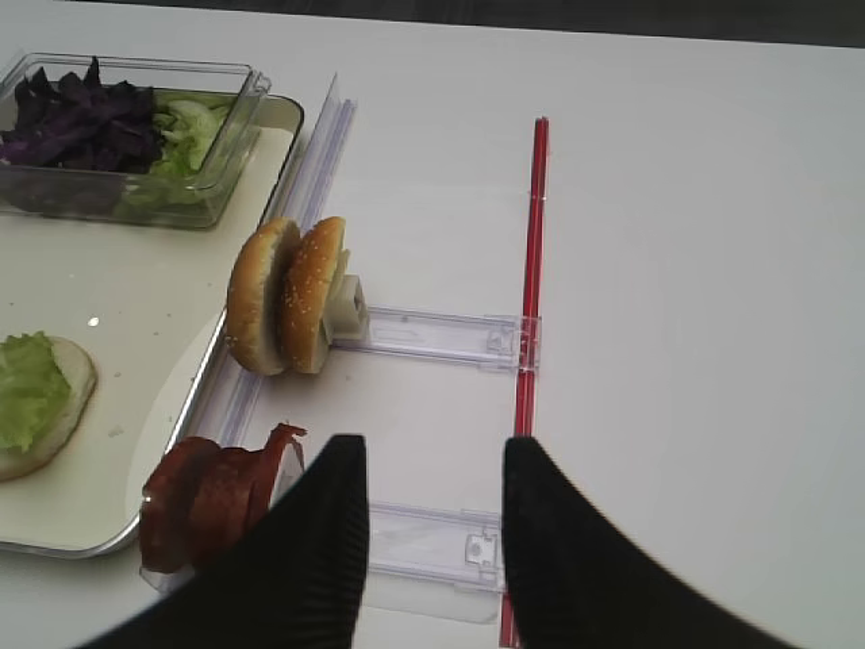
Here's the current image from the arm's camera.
The lettuce at (x=34, y=386) on the left side of the tool?
Answer:
Yep.
How far is it, along the gripper's heading, from the fingertips to the lettuce at (x=34, y=386)?
Answer:
That'd be 221mm.
